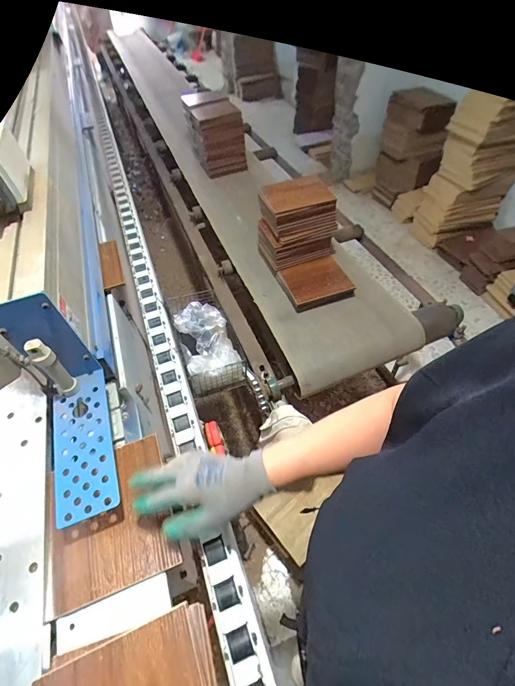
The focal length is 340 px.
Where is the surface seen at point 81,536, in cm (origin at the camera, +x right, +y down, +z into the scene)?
(-23.8, 26.1, 45.5)

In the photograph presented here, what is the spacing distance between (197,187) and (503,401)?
1.281 m

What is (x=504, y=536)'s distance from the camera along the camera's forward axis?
0.173 meters

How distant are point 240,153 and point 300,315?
2.247ft

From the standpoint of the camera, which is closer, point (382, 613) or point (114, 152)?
point (382, 613)

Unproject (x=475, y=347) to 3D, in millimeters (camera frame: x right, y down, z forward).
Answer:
(176, 3, 272)

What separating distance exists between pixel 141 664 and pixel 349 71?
4.855 ft

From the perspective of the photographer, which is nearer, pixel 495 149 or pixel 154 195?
pixel 495 149

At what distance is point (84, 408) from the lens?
51.1 cm

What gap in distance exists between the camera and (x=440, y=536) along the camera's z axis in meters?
0.194

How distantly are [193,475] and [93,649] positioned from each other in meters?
0.197

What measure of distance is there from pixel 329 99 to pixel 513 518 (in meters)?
1.619

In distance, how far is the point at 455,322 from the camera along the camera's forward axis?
97.7 cm

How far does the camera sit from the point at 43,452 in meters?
0.514

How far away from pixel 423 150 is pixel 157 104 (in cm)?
126.9

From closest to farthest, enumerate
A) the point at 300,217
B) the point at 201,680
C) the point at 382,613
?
the point at 382,613
the point at 201,680
the point at 300,217

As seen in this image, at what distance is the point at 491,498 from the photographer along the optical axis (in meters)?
0.185

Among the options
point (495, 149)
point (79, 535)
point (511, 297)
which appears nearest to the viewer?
point (79, 535)

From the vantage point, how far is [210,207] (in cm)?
119.1

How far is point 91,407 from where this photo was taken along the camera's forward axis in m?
0.514

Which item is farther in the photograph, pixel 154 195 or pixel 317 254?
pixel 154 195

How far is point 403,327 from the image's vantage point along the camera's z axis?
952 millimetres

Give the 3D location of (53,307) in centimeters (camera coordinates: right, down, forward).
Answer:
(-26.6, -4.6, 44.1)
